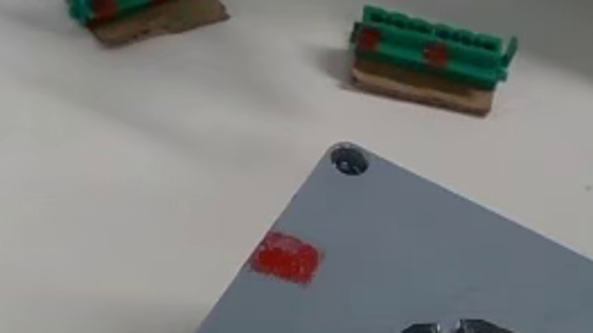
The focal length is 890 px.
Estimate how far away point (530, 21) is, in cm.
31.0
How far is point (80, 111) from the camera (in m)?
0.242
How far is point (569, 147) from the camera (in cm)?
27.6
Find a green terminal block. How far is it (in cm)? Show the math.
Location: (465, 57)
Edges: (352, 30), (508, 66)
Span in pixels = sqrt((508 - 352)**2 + (66 - 30)**2) = 160 px
True span ~ 4.6 cm
Depth = focal length * true span / span in pixels = 890 * 4.6 / 160 = 25.6 cm
